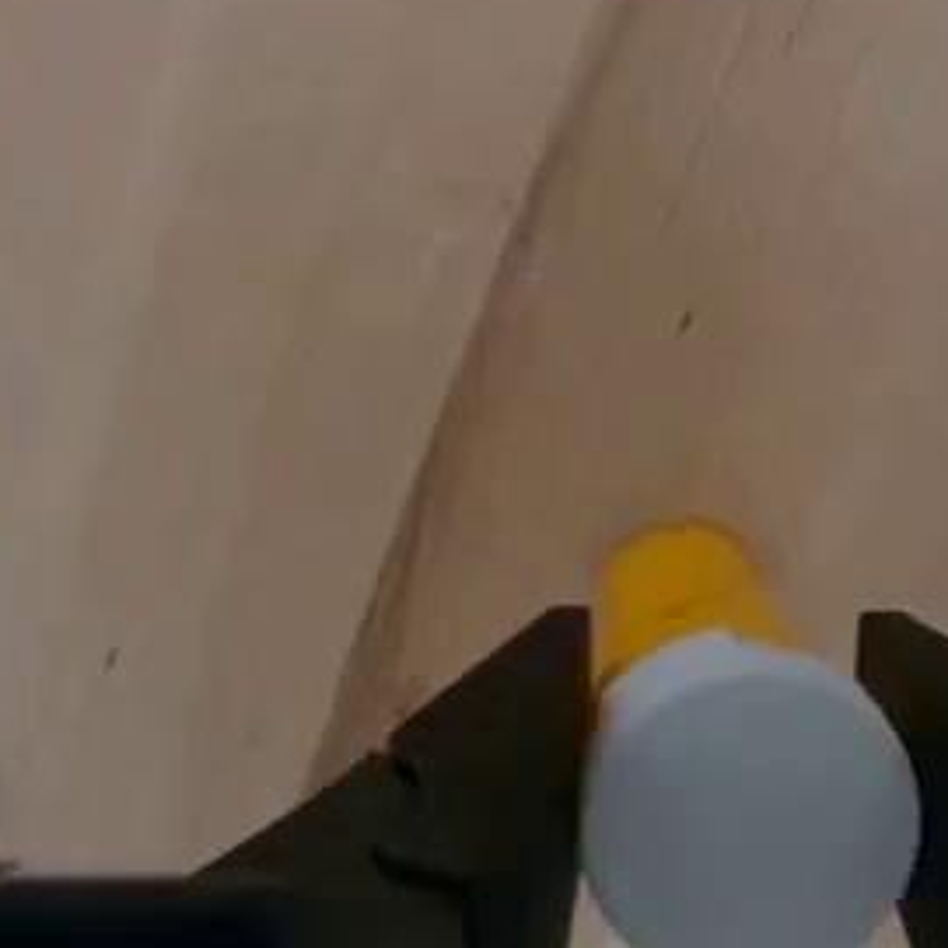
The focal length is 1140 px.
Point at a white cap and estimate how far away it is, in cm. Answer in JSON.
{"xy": [750, 785], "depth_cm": 8.4}
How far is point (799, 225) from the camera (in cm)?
13.8
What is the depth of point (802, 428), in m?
0.14
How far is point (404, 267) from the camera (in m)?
0.14
